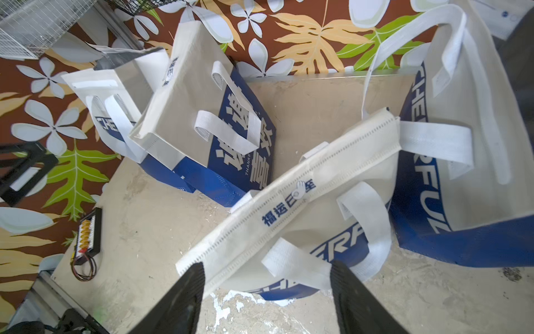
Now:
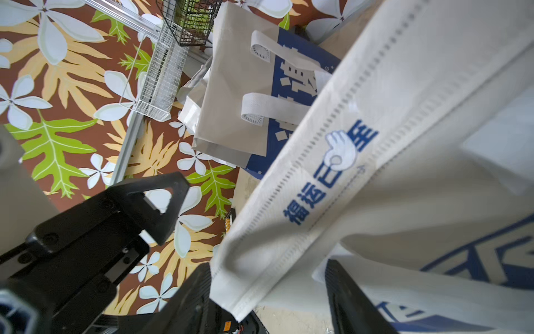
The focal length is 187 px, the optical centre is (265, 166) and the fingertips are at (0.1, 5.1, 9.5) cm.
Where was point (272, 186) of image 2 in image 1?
[262, 201]
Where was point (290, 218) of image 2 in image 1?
[265, 221]
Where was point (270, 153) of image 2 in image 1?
[210, 166]
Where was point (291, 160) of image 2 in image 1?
[278, 189]
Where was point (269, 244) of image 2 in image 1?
[246, 237]
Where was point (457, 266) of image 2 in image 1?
[320, 252]
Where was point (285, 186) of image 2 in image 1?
[269, 202]
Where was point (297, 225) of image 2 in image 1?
[267, 226]
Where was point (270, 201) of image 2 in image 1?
[257, 210]
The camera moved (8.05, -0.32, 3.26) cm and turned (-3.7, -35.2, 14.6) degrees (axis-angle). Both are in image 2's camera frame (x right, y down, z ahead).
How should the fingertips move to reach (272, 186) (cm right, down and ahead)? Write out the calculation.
Same point in image 1: (262, 201)
Lens distortion: small
Without the rotation = (262, 201) rotated by (3.7, 35.2, -14.6) degrees = (401, 177)
Parallax in x = 401 - 272 = 129 px
Pixels from centre = 401 - 265 = 136 px
Depth = (focal length * move right - pixels from centre * move ahead) / parallax = (187 * 8.05 - 136 * 3.26) / 129 = (1505.35 - 443.36) / 129 = 1061.99 / 129 = 8.2 cm
Right of the camera = (x - centre x) * depth / focal length = (272 - 265) * 8.2 / 187 = 0.3 cm
Down from the camera = (y - centre y) * depth / focal length = (186 - 166) * 8.2 / 187 = 0.9 cm
From the fingertips = (right, down, depth) - fingertips = (0.3, 0.9, 8.2) - (0.1, 5.1, 9.5) = (0.2, -4.2, -1.3) cm
Would closing now pinch that exact spot? no
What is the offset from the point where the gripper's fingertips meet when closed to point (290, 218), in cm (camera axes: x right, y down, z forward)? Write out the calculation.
Same point in image 1: (265, 221)
Lens distortion: small
Without the rotation = (265, 221) rotated by (3.7, 35.2, -14.6) degrees = (412, 200)
Parallax in x = 412 - 290 = 122 px
Pixels from centre = 412 - 265 = 147 px
Depth = (focal length * move right - pixels from centre * move ahead) / parallax = (187 * 8.05 - 147 * 3.26) / 122 = (1505.35 - 479.22) / 122 = 1026.13 / 122 = 8.4 cm
Right of the camera = (x - centre x) * depth / focal length = (290 - 265) * 8.4 / 187 = 1.1 cm
Down from the camera = (y - centre y) * depth / focal length = (218 - 166) * 8.4 / 187 = 2.3 cm
From the fingertips = (right, down, depth) - fingertips = (1.1, 2.3, 8.4) - (0.1, 5.1, 9.5) = (1.0, -2.8, -1.1) cm
Would closing now pinch that exact spot? no
